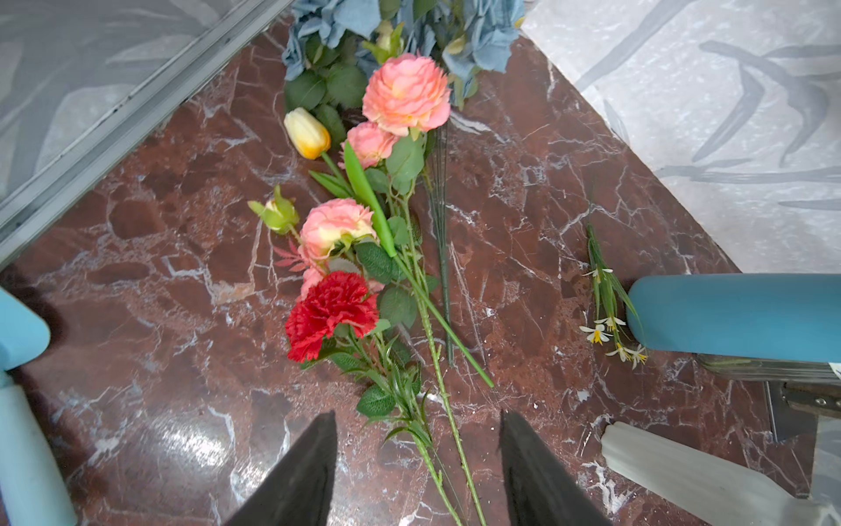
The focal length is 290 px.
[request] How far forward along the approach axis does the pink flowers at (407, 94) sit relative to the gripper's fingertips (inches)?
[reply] 8.0 inches
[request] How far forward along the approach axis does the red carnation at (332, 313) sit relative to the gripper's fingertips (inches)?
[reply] 4.1 inches
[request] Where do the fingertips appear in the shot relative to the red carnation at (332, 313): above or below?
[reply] Below
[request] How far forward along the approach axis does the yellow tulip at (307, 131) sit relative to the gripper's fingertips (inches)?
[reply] 9.3 inches
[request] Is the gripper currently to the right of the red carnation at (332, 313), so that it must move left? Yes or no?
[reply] Yes
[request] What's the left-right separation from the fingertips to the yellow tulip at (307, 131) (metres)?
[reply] 0.104 metres to the left
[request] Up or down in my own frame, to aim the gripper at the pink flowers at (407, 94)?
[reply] Up
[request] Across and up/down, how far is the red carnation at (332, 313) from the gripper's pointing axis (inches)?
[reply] 2.4 inches to the left and 1.4 inches down
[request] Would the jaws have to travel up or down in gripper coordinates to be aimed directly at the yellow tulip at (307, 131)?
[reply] Up
